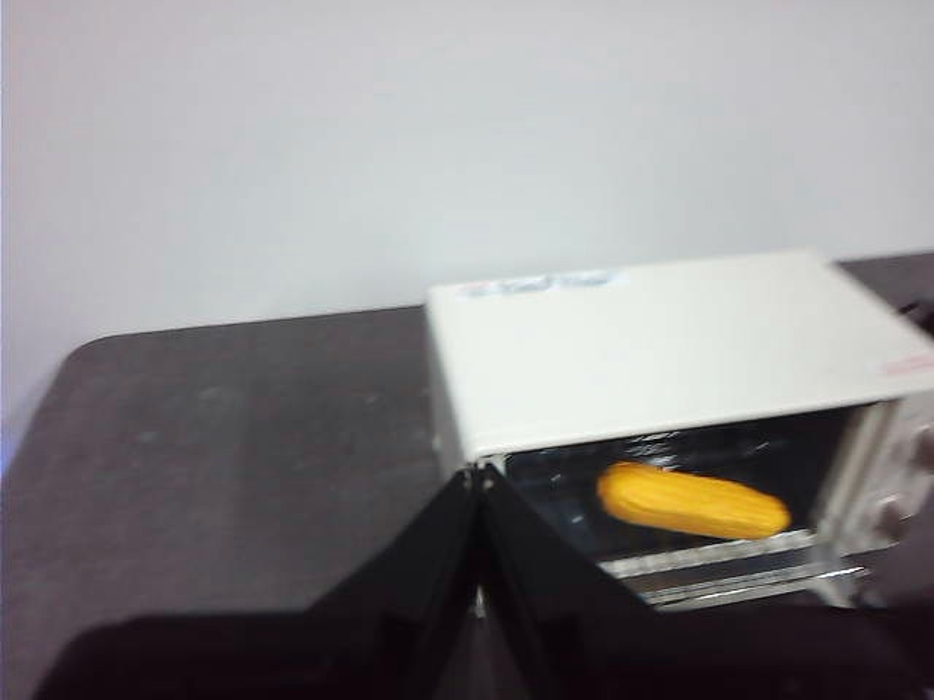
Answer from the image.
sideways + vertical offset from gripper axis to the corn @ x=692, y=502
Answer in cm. 15.3cm to the right; 19.8cm down
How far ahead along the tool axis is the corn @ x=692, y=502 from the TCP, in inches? ~12.0in
